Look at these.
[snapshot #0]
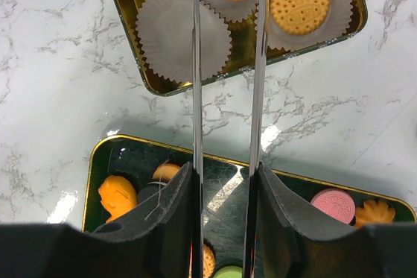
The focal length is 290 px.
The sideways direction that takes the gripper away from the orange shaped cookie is left.
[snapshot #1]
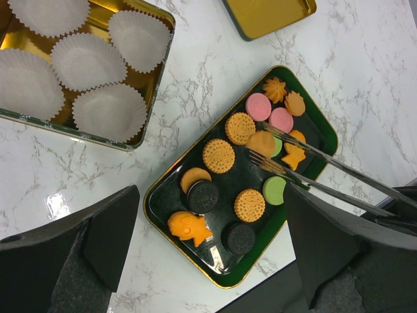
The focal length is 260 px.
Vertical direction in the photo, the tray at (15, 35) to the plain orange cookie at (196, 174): down.
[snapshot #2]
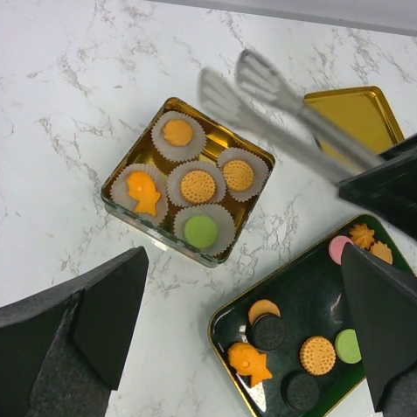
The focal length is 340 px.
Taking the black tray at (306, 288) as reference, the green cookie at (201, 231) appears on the left side in the photo.
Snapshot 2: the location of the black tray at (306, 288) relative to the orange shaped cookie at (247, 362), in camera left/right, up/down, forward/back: 8 cm to the right, 7 cm up and 7 cm forward
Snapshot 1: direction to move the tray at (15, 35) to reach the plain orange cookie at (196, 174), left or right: right
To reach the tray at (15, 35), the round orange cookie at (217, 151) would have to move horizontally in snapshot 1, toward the left.
